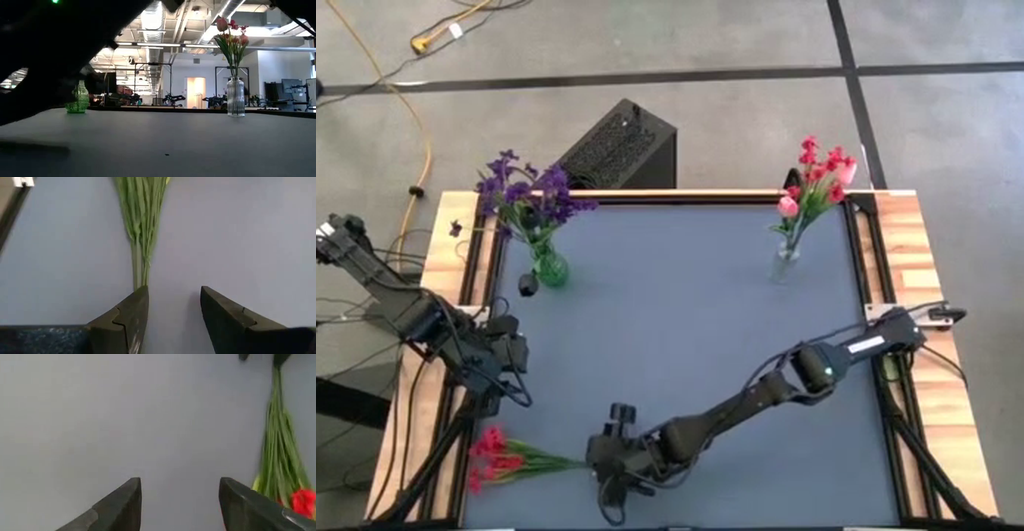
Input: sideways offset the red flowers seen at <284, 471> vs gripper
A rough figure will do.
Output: right: 4 in
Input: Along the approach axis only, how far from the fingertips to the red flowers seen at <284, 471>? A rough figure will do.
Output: roughly 4 in
